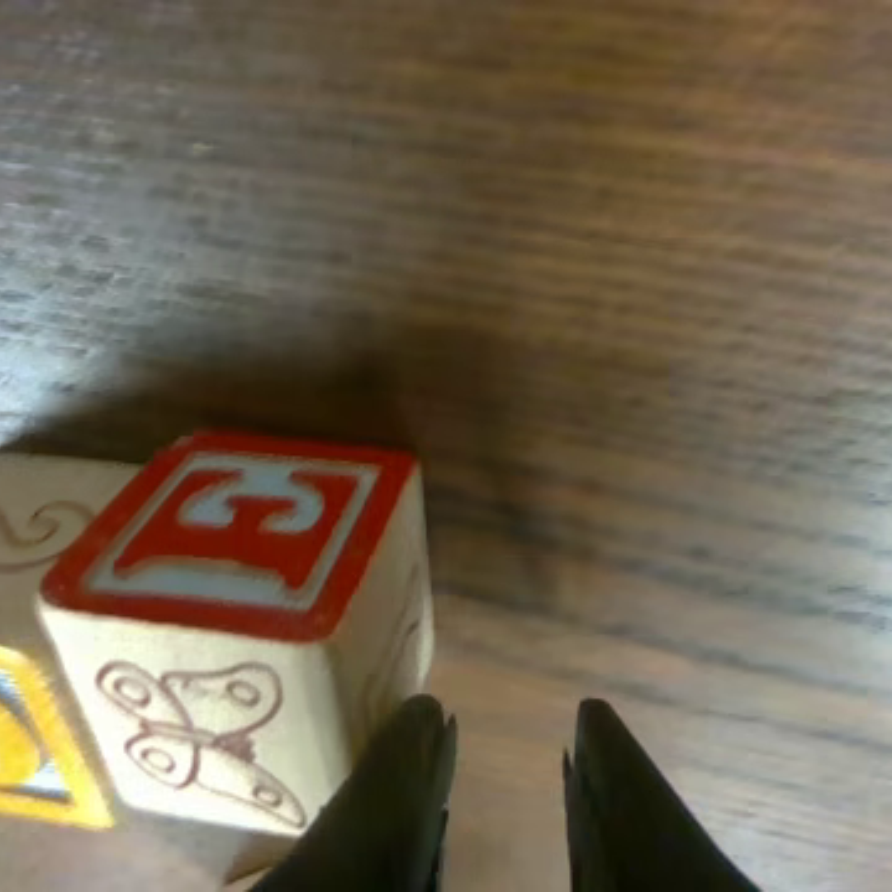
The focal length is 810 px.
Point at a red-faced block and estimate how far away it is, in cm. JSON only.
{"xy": [239, 605], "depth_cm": 7.4}
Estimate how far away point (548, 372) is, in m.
0.08
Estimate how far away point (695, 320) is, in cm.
7.8
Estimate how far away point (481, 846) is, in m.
0.13
